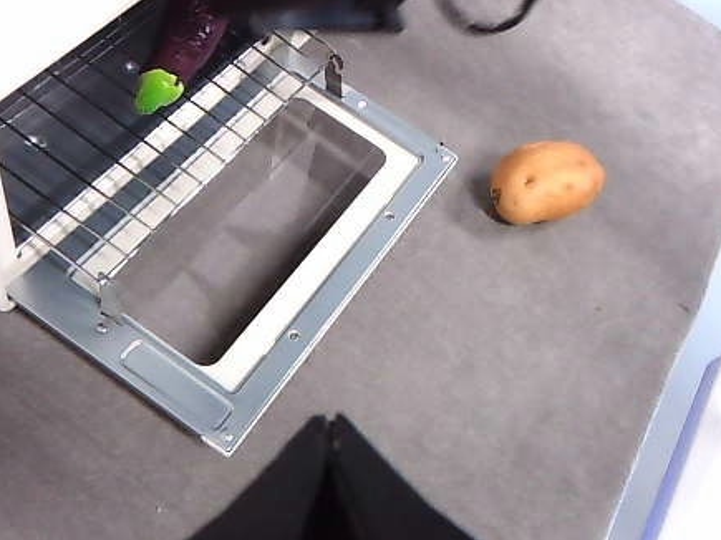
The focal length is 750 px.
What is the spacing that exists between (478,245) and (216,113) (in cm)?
22.5

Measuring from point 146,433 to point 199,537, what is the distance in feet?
1.28

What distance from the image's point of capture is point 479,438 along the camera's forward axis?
515mm

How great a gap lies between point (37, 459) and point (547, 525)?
1.060 ft

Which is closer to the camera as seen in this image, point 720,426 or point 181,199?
point 181,199

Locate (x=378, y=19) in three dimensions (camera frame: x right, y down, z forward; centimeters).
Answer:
(1.0, -14.3, 43.4)

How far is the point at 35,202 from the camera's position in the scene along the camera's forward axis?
0.49m

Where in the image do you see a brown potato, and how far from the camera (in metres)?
(549, 183), 0.582 metres

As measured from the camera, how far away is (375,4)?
0.42 meters

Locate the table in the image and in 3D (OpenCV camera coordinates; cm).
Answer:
(514, 338), at (11.4, 5.1, 56.4)

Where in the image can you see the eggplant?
(193, 30)

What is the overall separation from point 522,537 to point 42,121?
435 millimetres

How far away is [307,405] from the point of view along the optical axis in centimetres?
49.2

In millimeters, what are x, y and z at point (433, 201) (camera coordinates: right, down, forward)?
(58, -55, 607)

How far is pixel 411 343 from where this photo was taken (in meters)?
0.54

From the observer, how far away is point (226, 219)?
0.55m

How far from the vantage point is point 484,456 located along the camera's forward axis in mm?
510

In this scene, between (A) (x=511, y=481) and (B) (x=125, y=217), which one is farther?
(A) (x=511, y=481)

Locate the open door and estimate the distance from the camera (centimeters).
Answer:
[232, 247], 53.5 centimeters

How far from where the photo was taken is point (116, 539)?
42.0 cm

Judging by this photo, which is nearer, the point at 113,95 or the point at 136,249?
the point at 136,249
